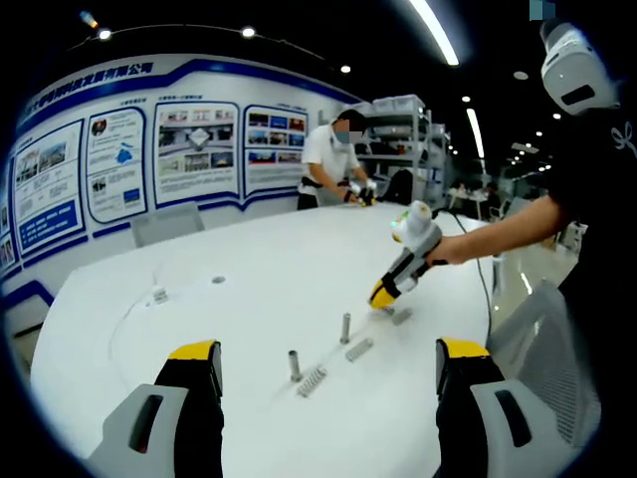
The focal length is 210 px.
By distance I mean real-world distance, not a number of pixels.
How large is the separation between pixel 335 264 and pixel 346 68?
294.5 cm

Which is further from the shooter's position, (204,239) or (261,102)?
(261,102)

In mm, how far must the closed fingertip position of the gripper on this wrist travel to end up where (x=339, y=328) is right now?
266

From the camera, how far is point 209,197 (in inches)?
77.49

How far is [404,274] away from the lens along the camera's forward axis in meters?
0.34

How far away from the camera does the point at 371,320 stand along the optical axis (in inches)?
15.06

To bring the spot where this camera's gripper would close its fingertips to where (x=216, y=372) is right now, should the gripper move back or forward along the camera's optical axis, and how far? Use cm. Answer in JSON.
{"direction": "back", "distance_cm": 4.0}

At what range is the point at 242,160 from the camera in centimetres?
212.7

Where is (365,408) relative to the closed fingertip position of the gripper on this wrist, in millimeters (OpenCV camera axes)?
(49, 152, 90)

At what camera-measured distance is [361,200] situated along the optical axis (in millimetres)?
1580

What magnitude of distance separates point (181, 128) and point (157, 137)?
0.27 m

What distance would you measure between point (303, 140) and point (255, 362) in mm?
2875

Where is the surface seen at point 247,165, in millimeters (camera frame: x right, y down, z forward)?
(-885, -895, 2187)

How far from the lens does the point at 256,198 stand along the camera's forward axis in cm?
240.1

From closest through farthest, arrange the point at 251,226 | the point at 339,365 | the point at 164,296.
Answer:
the point at 339,365 < the point at 164,296 < the point at 251,226

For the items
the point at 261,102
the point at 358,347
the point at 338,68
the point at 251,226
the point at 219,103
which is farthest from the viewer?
the point at 338,68

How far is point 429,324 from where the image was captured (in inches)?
14.07

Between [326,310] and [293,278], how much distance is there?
6.32 inches

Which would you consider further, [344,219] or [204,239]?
[344,219]

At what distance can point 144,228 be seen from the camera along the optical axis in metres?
0.75

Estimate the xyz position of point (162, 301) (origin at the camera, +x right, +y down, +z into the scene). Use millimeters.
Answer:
(-386, 136, 381)

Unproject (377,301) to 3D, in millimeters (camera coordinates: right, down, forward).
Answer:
(96, 104, 365)

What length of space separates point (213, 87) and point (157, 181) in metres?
1.16

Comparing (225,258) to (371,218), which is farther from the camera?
(371,218)

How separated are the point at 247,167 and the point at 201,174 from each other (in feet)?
1.83

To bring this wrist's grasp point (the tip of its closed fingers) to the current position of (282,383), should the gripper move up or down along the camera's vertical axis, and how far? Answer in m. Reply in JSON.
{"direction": "down", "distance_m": 0.137}

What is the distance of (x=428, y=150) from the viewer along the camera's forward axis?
7.941 ft
